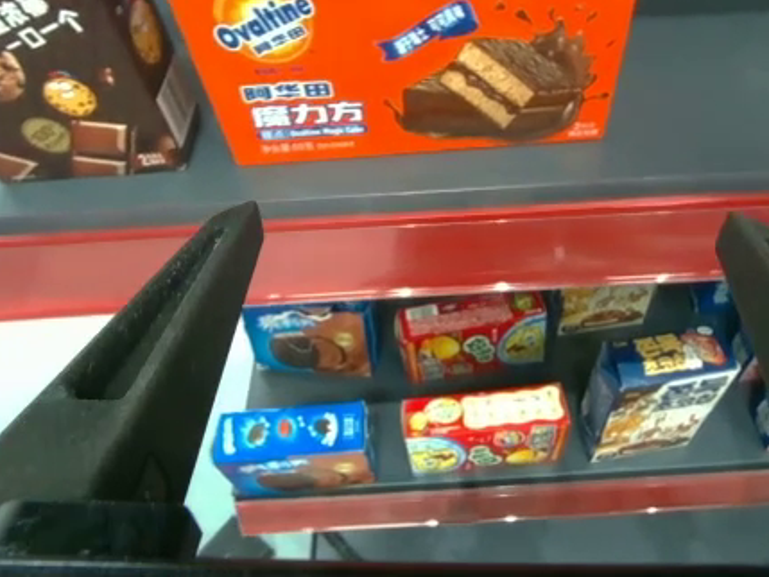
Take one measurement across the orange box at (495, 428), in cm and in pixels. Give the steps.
Physical size ≈ 14.0 cm
Endpoints: (406, 438), (568, 421)
Size in the image = √((568 - 406)² + (438 - 421)²) = 163 px
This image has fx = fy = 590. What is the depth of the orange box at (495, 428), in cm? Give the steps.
Depth = focal length × physical size / size in the image = 590 × 14.0 / 163 = 50.7 cm
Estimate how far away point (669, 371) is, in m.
0.455
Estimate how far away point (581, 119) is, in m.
0.250
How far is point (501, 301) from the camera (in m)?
0.564
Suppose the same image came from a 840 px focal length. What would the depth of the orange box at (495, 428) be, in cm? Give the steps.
Depth = focal length × physical size / size in the image = 840 × 14.0 / 163 = 72.1 cm
